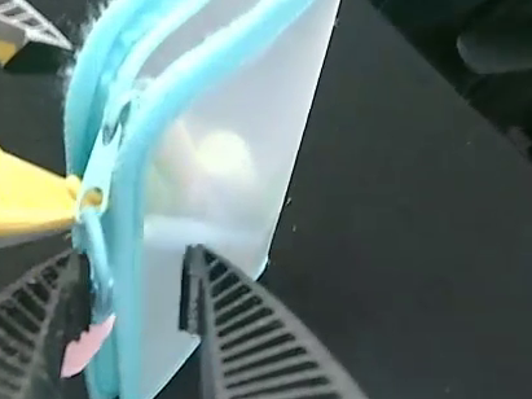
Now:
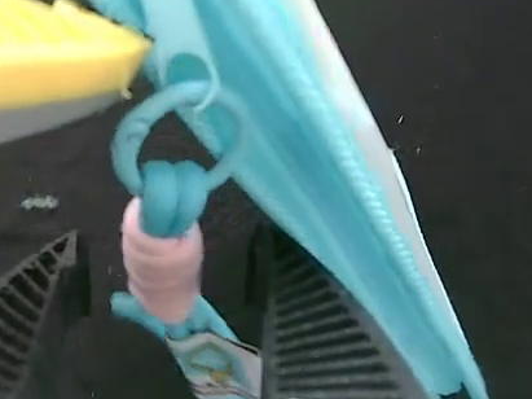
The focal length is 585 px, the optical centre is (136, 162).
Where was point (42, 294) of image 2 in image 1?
on the gripper
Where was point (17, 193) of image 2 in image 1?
out of view
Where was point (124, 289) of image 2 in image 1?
hidden
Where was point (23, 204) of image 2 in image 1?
out of view
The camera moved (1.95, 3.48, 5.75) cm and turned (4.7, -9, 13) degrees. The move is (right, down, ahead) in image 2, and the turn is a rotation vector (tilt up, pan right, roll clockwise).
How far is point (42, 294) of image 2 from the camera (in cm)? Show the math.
Same point in image 1: it moves with the camera, so can't triangulate
Depth: about 11.1 cm
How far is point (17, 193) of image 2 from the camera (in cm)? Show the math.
Same point in image 1: out of view, so can't triangulate
Depth: about 26.5 cm
